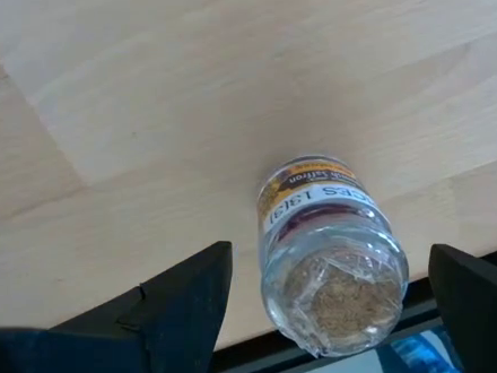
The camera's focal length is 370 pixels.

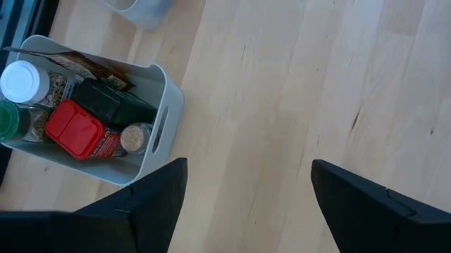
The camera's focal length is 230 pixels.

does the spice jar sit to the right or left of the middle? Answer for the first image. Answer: right
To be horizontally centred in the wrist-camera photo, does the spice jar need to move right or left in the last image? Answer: right
